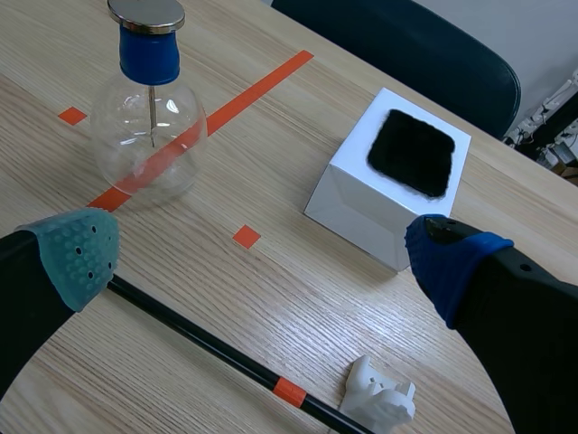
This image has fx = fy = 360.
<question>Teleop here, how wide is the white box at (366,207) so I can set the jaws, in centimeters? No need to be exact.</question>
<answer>Close to 11 centimeters.</answer>
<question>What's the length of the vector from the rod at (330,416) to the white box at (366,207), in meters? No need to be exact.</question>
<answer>roughly 0.17 meters</answer>
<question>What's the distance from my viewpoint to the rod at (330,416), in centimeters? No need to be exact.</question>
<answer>About 23 centimeters.</answer>
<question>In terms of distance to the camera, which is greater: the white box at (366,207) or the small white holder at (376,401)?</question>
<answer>The white box.</answer>
